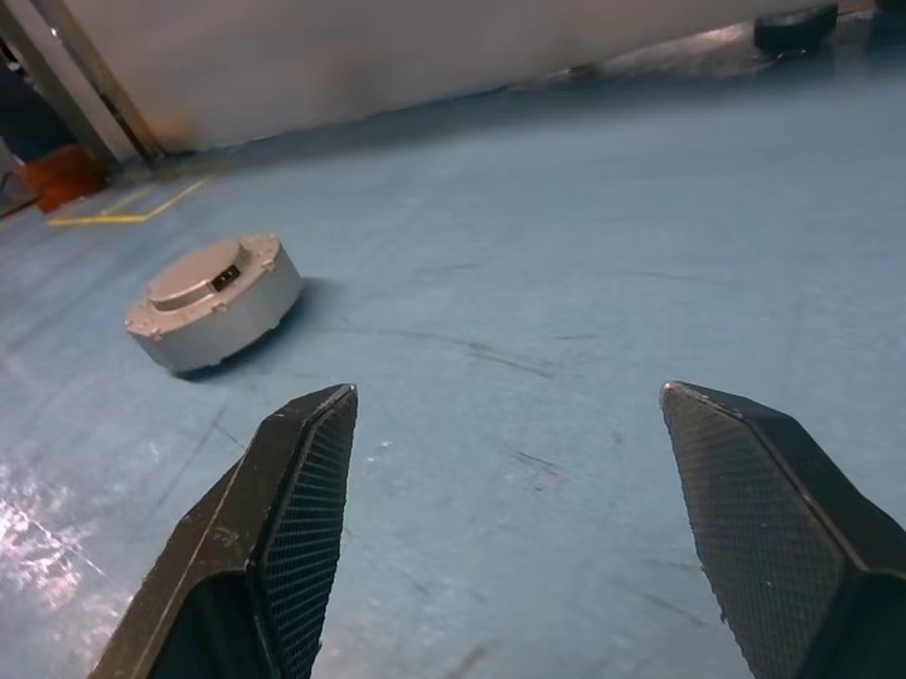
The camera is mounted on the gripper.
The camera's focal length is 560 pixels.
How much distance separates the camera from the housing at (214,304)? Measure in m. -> 0.279
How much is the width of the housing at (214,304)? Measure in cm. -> 9.0
